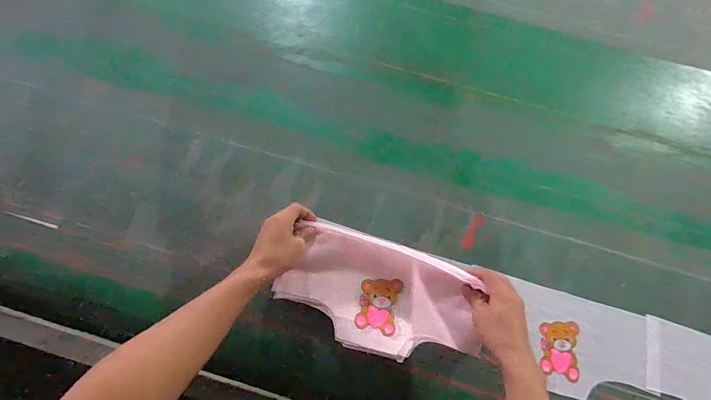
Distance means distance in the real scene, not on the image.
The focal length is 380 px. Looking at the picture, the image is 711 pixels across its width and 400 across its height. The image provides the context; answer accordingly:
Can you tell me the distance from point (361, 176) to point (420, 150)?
0.445 ft

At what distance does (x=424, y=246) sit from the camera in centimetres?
64.4

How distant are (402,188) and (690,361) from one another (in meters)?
0.526

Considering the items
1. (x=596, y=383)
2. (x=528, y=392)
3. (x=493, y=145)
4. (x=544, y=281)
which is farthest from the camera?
(x=493, y=145)

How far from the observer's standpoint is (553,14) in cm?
96.8

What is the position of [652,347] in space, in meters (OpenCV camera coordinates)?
(0.465, 0.231, 0.588)

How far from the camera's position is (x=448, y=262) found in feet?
1.868

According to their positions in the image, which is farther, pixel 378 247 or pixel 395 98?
pixel 395 98

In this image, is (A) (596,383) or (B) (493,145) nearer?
(A) (596,383)

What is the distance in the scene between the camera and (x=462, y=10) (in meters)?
0.925

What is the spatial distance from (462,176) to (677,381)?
1.489 feet

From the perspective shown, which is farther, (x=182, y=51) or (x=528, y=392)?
(x=182, y=51)

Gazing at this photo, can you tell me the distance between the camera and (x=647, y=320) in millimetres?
603

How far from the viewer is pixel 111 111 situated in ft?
2.902

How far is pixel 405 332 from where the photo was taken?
1.787 ft

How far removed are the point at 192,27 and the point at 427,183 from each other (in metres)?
0.868

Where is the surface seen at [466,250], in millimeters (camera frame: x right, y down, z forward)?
(192, 87, 646)

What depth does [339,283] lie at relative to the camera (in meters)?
0.573

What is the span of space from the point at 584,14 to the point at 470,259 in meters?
0.738

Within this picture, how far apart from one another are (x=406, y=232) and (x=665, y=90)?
0.669m

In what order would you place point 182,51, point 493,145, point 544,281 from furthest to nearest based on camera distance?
1. point 182,51
2. point 493,145
3. point 544,281

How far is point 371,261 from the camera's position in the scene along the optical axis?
1.918 ft

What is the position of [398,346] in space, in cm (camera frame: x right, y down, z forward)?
(6.0, 20.5, 52.4)
